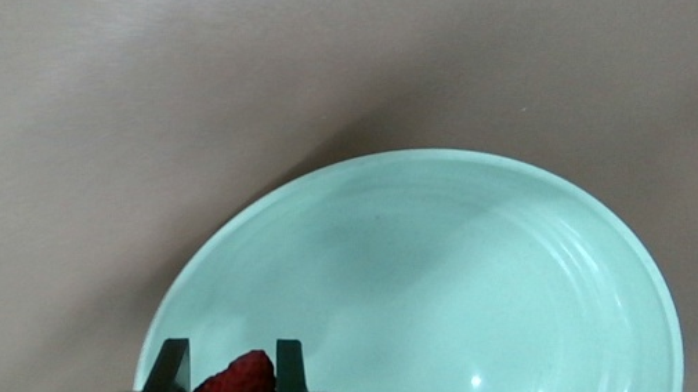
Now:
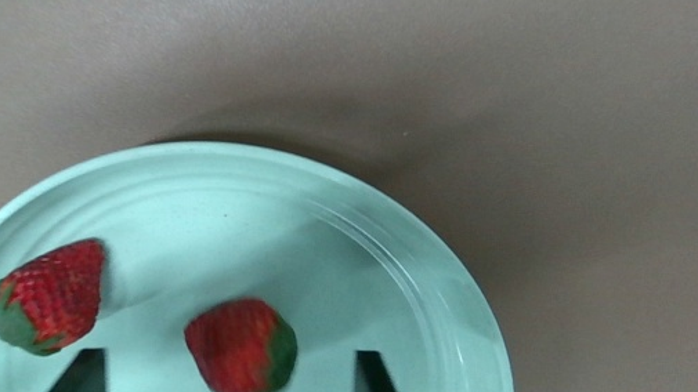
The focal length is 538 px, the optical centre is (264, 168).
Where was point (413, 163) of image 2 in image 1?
[535, 133]
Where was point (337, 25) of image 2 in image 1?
[448, 25]
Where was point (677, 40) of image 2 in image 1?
out of view
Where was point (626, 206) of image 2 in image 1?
out of view
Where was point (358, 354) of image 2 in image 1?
on the gripper
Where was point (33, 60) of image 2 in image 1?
[179, 114]
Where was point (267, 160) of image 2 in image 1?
[426, 158]
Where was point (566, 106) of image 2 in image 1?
[663, 53]
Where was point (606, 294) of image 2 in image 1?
out of view
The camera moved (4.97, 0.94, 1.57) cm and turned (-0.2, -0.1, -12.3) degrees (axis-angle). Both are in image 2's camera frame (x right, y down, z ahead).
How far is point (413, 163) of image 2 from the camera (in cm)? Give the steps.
In image 1: (535, 133)
Lens distortion: small
Without the rotation = (535, 133) rotated by (0.2, 0.1, 12.3) degrees = (538, 190)
Disparity in x = 538 - 413 = 125 px
Pixels from centre = 538 - 264 = 274 px
Depth = (focal length * move right - pixels from centre * move ahead) / disparity = (538 * 4.97 - 274 * 1.57) / 125 = (2673.86 - 430.18) / 125 = 2243.68 / 125 = 17.9 cm
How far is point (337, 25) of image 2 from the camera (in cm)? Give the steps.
In image 1: (448, 25)
Lens distortion: small
Without the rotation = (448, 25) rotated by (0.2, 0.1, 12.3) degrees = (476, 66)
Disparity in x = 476 - 337 = 139 px
Pixels from centre = 476 - 264 = 212 px
Depth = (focal length * move right - pixels from centre * move ahead) / disparity = (538 * 4.97 - 212 * 1.57) / 139 = (2673.86 - 332.84) / 139 = 2341.02 / 139 = 16.8 cm
